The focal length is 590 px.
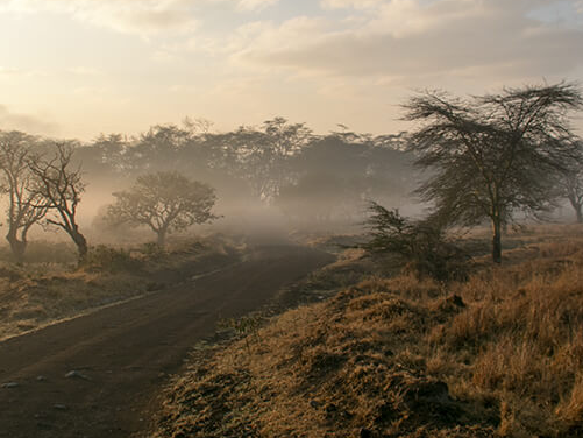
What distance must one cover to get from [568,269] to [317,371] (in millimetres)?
10309

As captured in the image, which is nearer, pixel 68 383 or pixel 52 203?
pixel 68 383

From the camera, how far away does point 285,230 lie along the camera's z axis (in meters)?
77.6

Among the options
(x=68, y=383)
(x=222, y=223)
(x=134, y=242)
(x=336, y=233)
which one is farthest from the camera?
(x=222, y=223)

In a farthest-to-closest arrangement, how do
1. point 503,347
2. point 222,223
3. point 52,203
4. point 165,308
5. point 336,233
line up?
1. point 222,223
2. point 336,233
3. point 52,203
4. point 165,308
5. point 503,347

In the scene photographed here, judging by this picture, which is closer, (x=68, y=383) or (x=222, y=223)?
(x=68, y=383)

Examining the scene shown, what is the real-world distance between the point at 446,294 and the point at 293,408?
816 centimetres

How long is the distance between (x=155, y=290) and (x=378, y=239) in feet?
29.8

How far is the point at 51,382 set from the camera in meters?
10.6

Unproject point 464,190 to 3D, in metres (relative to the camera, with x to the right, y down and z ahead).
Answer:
(6.77, -1.18, 23.74)

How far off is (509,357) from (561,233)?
133 feet

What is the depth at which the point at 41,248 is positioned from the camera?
1476 inches

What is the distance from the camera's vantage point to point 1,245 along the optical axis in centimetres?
3770

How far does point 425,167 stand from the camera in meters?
24.5

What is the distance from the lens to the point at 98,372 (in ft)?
37.6

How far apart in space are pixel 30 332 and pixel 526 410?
12.6m

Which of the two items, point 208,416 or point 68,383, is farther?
point 68,383

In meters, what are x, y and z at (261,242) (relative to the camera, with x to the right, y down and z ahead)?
(-2.83, 2.04, 53.83)

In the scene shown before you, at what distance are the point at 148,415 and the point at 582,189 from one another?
6811 centimetres

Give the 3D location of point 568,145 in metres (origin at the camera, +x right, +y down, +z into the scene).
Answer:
(10.67, -2.92, 23.39)

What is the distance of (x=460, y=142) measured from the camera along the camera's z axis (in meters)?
23.1

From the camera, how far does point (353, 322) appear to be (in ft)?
38.1

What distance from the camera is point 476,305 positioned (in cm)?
1131
